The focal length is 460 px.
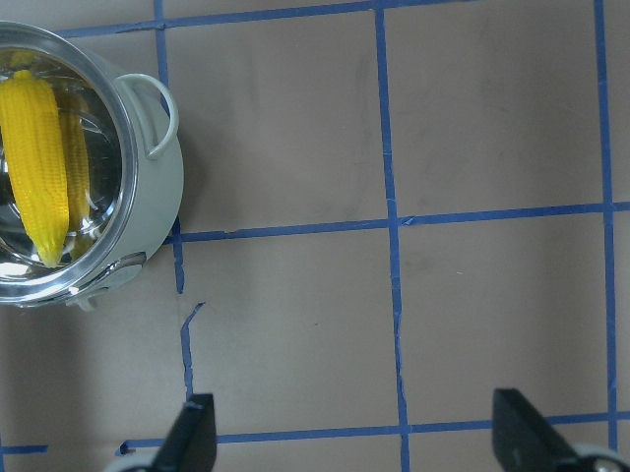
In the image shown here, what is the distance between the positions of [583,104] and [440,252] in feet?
0.720

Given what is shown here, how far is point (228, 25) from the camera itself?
49.7 centimetres

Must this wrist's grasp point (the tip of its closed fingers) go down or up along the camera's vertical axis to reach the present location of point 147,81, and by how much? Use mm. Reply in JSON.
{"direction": "up", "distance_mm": 190}

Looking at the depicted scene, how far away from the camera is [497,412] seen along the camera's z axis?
14.2 cm

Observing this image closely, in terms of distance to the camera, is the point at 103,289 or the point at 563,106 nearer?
the point at 103,289

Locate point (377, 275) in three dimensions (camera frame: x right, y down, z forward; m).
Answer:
(0.068, 0.042, 0.509)

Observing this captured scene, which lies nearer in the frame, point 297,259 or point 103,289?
point 103,289

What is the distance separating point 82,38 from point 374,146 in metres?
0.344

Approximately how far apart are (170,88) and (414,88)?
0.267m

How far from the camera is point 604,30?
48.4 cm

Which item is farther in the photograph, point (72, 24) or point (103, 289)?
point (72, 24)

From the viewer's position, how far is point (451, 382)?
1.684 feet

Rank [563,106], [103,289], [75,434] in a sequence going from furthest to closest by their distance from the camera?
[75,434]
[563,106]
[103,289]

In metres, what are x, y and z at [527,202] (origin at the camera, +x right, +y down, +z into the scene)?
(0.230, -0.039, 0.498)

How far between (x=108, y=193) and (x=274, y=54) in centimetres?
22.9

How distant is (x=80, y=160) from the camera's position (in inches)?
18.31

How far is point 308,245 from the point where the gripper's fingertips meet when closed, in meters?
0.353

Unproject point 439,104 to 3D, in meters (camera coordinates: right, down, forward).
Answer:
(0.133, -0.144, 0.495)

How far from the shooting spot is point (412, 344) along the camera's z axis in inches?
20.16

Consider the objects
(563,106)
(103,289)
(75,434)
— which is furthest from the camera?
(75,434)

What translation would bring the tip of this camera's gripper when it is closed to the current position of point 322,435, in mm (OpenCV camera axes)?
(-5, 169, 363)

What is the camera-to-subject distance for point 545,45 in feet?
1.597

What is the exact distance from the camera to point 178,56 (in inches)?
19.71

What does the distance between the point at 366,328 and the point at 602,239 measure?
0.276m

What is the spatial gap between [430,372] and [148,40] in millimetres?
483

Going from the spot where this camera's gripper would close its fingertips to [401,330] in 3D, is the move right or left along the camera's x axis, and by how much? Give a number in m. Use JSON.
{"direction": "right", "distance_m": 0.083}

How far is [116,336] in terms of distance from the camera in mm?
524
